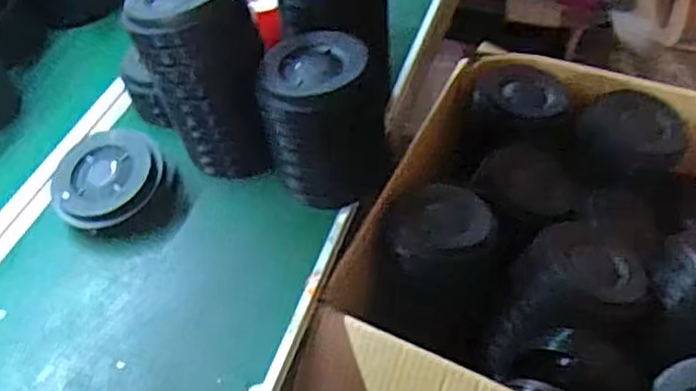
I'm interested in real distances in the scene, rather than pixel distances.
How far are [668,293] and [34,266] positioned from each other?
0.65m

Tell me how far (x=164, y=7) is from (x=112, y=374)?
1.161 ft

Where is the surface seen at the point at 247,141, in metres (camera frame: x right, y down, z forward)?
(-0.112, -0.060, 0.745)

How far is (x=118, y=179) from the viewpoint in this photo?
725 millimetres

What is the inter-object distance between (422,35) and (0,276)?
0.60 meters

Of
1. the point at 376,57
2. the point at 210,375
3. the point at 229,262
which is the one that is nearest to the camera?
the point at 210,375

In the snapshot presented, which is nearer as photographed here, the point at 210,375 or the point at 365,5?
the point at 210,375

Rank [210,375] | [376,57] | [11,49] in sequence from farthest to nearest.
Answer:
[11,49], [376,57], [210,375]

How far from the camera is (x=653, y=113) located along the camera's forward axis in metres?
0.82

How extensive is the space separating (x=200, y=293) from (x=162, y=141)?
21.8cm

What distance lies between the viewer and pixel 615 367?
2.130 feet

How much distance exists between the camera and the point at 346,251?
71.6 centimetres

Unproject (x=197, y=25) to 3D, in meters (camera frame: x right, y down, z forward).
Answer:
(-0.150, -0.171, 0.671)

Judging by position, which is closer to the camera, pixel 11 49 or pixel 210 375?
pixel 210 375

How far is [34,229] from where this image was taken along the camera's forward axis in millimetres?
719

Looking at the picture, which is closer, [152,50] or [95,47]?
[152,50]

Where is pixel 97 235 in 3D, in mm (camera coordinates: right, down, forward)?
(-267, 43, 715)

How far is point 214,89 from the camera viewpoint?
71.1 cm

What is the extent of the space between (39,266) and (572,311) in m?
0.55

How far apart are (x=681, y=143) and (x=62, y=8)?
2.824ft

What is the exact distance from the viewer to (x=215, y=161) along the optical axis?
2.560 feet

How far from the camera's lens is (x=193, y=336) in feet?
2.02

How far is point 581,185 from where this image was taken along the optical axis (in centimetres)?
79.3
